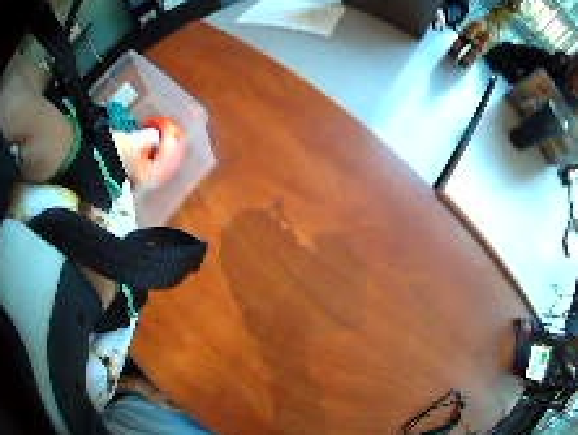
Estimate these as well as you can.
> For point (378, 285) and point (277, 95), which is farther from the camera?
Point (277, 95).
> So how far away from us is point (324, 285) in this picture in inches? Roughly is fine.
11 inches.
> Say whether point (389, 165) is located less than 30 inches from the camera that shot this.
Yes.
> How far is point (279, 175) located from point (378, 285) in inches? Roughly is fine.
9 inches.
